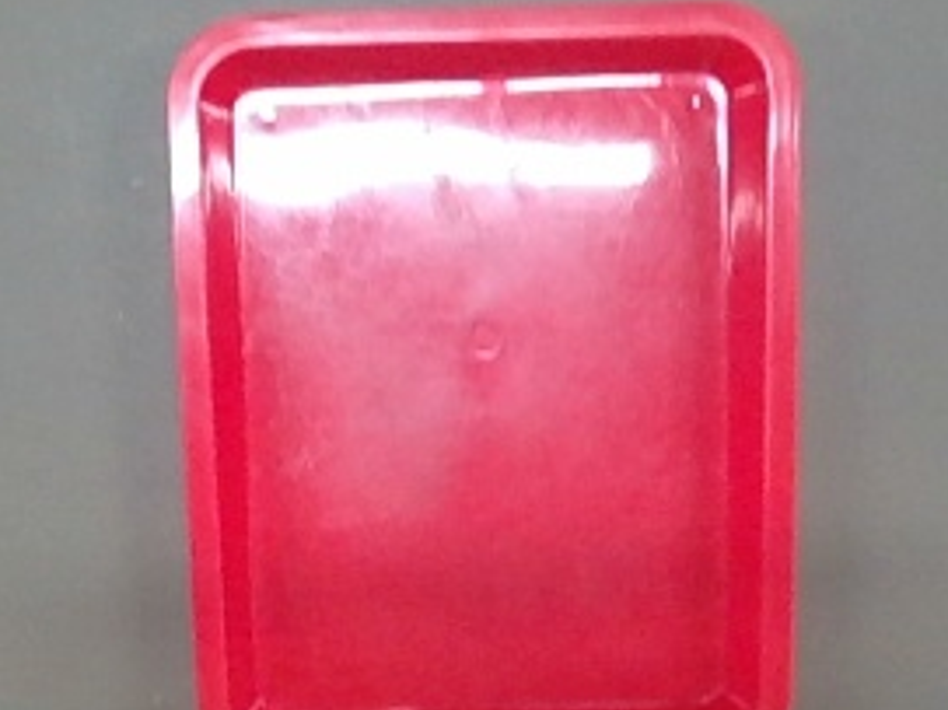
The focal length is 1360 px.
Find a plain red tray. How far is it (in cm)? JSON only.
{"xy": [494, 243], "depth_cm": 60.1}
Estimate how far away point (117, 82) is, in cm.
59.5
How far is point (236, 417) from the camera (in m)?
0.60
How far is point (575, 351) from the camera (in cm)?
60.8
